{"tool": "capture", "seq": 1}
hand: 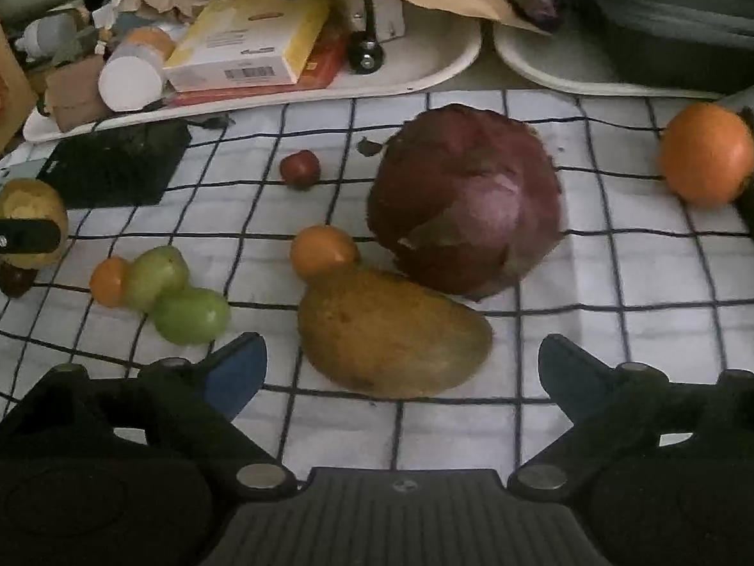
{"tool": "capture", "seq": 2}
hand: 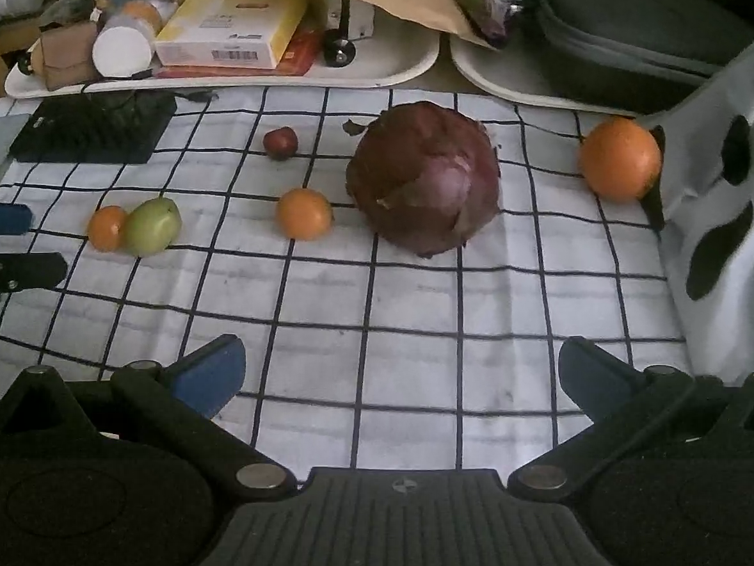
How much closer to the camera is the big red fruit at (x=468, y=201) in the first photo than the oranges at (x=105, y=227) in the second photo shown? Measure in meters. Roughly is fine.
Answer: 0.08
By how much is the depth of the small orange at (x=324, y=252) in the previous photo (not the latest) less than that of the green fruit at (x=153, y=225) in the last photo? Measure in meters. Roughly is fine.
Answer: 0.03
